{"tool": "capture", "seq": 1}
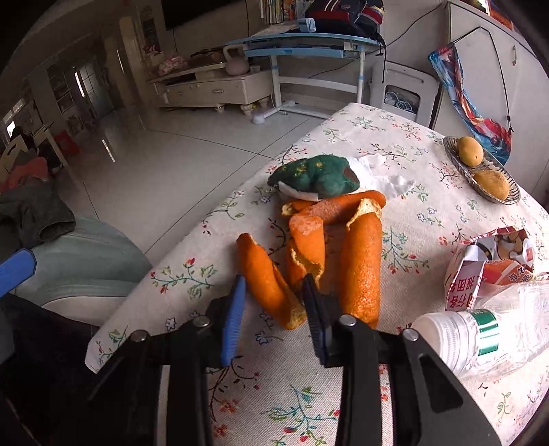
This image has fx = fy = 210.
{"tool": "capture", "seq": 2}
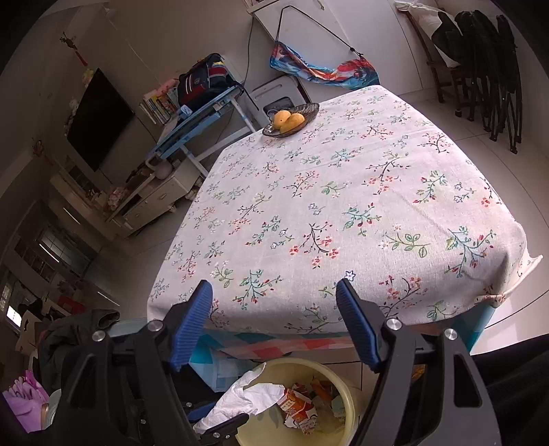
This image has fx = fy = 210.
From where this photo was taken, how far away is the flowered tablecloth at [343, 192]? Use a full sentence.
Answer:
The flowered tablecloth at [343, 192] lies at roughly 23.2 cm from the camera.
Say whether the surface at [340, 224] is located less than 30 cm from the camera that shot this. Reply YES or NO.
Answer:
YES
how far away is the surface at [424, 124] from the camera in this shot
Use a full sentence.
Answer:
From where the picture was taken, the surface at [424, 124] is about 22.1 cm away.
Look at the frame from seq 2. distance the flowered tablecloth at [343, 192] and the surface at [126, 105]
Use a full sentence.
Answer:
The vector from the flowered tablecloth at [343, 192] to the surface at [126, 105] has a length of 212.1 cm.
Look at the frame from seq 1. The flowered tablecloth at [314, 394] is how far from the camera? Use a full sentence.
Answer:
The camera sees the flowered tablecloth at [314, 394] at a depth of 9.1 cm.
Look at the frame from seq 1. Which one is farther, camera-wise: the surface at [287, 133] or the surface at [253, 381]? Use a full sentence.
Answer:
Ranking the surface at [287, 133] and the surface at [253, 381] by depth, the farther comes out as the surface at [287, 133].
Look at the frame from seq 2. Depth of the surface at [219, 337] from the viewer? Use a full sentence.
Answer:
Measured from the camera, the surface at [219, 337] is 32.3 cm away.
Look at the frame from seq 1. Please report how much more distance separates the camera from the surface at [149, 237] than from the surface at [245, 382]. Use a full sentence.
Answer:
Measured from the camera, the surface at [149, 237] sits behind the surface at [245, 382] by 66.0 cm.
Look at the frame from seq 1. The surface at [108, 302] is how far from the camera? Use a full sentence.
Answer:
From the lens, the surface at [108, 302] is about 27.1 cm away.
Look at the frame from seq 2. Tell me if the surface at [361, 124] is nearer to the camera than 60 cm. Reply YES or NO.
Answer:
YES
